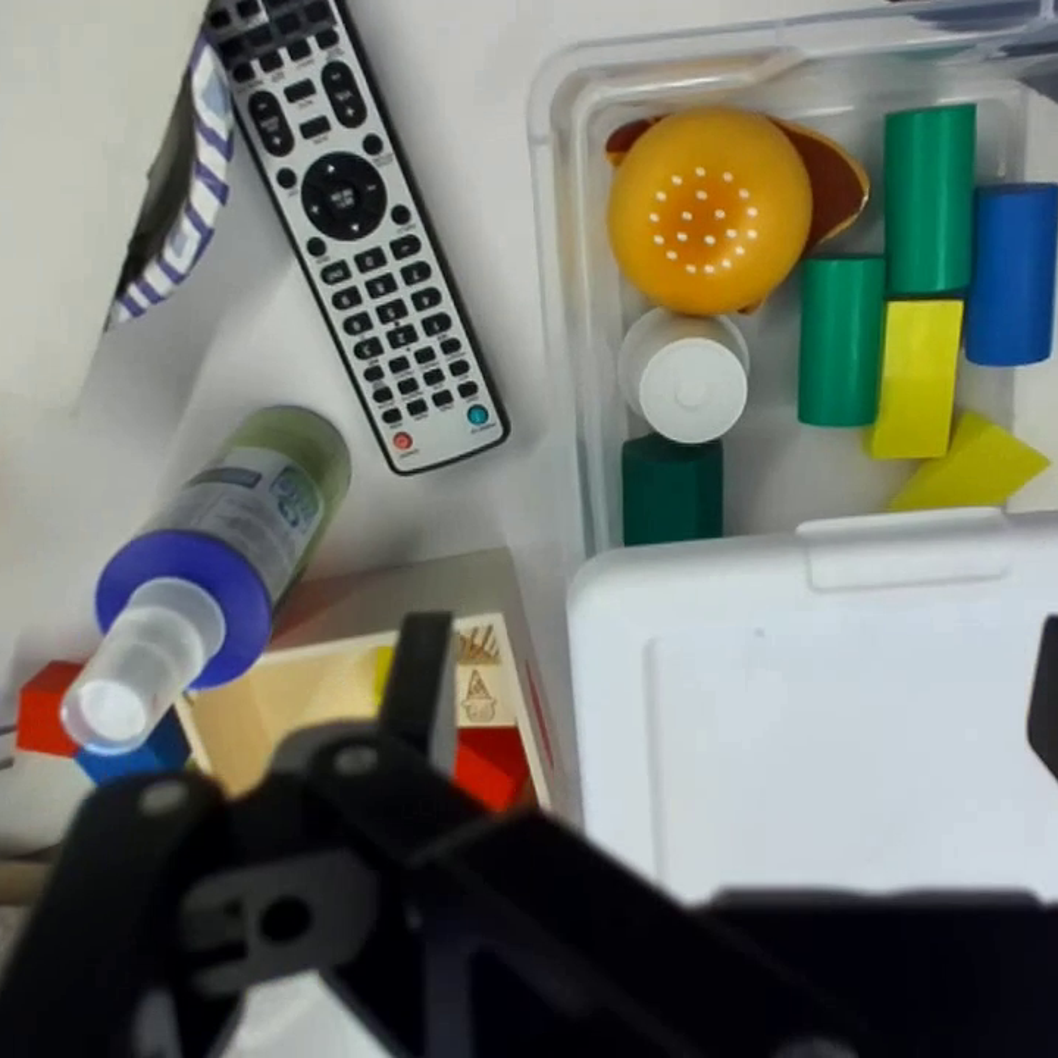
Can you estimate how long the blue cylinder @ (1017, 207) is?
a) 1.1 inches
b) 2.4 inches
b
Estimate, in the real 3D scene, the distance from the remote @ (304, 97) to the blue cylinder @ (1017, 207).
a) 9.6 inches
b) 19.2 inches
a
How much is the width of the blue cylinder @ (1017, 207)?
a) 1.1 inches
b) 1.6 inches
a
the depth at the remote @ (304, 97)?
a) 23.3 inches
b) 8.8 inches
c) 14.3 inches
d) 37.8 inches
c
